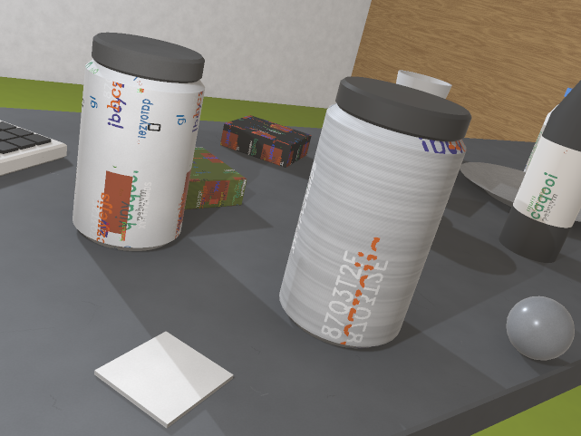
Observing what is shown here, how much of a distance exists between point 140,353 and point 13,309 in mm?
76

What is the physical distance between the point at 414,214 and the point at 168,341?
0.496 feet

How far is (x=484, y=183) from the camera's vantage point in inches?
29.71

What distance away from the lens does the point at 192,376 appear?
281mm

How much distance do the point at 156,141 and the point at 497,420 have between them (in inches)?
10.96

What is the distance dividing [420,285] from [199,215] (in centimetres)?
19.0

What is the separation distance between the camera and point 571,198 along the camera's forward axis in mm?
520

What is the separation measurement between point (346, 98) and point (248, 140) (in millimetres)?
351

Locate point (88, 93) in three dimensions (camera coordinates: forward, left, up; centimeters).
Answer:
(34.8, 12.6, 7.8)

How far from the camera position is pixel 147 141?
34.9 cm

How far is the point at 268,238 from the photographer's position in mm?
453

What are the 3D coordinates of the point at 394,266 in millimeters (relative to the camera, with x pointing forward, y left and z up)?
(312, -59, -27)

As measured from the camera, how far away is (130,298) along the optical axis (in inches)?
13.16

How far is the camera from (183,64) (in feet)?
1.122

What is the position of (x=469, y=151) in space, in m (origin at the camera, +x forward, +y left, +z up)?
(0.952, -0.312, 0.115)

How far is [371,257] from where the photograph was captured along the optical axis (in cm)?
30.7

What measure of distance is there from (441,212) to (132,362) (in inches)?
7.38

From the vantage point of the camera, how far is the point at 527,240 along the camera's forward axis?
0.543 m

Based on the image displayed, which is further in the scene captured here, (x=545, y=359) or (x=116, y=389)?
(x=545, y=359)
